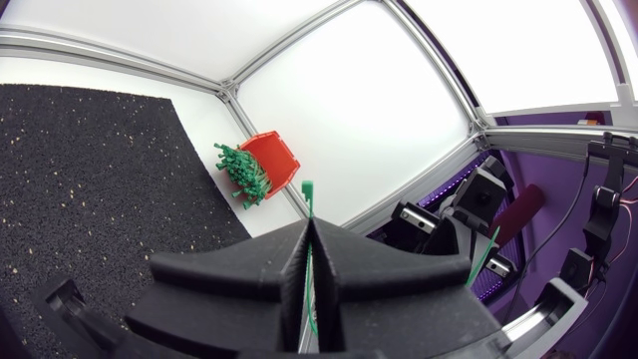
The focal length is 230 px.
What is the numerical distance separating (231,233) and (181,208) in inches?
4.74

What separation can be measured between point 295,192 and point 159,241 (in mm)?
597

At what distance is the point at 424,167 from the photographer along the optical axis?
0.769 meters

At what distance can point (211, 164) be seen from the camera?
515mm

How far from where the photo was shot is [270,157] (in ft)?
2.308

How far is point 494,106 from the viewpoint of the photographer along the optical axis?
55.3cm

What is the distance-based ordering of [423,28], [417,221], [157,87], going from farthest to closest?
[423,28] → [157,87] → [417,221]

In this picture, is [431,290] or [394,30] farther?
[394,30]

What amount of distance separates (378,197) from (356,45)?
57.7 cm

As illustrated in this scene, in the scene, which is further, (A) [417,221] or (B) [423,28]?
(B) [423,28]

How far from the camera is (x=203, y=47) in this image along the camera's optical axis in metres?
0.557

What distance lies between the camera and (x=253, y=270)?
0.133ft

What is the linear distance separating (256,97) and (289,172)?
0.355m

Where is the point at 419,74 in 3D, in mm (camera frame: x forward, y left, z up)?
(729, -409, 329)

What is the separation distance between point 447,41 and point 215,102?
0.853 meters

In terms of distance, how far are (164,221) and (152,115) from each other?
9.32 inches

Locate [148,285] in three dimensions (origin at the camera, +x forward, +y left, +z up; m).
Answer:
(0.195, 0.200, -0.153)

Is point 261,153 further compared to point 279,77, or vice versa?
point 279,77

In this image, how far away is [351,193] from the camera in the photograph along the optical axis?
0.821 m

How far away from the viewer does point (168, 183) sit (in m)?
0.340

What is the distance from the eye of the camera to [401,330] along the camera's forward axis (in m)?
0.029

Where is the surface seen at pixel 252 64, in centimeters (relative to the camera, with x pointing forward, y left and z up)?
(79.3, 21.9, 37.7)

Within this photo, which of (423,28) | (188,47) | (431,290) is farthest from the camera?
(423,28)
